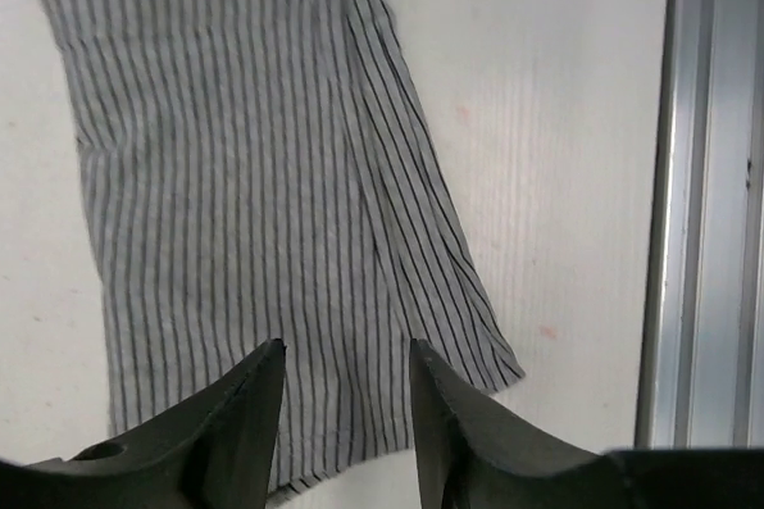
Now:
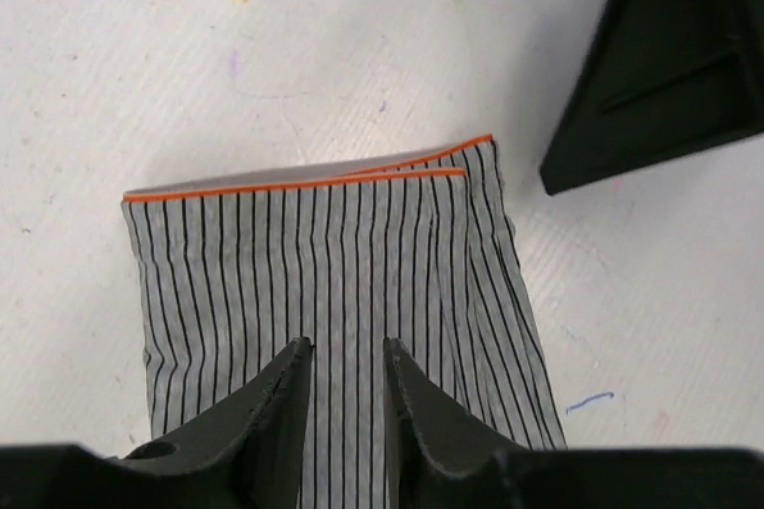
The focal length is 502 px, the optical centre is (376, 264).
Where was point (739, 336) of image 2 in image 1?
[498, 5]
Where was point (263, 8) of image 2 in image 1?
out of view
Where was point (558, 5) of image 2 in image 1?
out of view
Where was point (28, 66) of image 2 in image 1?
out of view
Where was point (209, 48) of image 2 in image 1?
out of view
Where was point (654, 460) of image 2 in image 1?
on the gripper
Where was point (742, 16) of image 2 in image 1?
out of view
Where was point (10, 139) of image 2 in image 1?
out of view
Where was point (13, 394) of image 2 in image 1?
out of view
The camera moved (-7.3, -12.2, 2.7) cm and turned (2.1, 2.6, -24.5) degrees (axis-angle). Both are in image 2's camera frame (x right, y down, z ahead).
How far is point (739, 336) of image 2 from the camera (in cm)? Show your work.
In image 1: (498, 5)
Lens distortion: small
With the camera's turn undone = (498, 5) rotated by (-2.1, -2.6, 24.5) degrees = (562, 97)
Parallax in y = 97 - 336 = -239 px
Pixels from centre = 97 - 264 = -167 px
Depth = (focal length · move down - pixels from centre · move ahead) / parallax = (502 · (-12.2) - (-167) · 2.7) / (-239) = (-6124.4 - (-450.9)) / (-239) = -5673.5 / (-239) = 23.7 cm
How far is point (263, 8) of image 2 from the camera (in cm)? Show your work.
In image 1: out of view, so can't triangulate
Depth by eye ≈ 22.8 cm
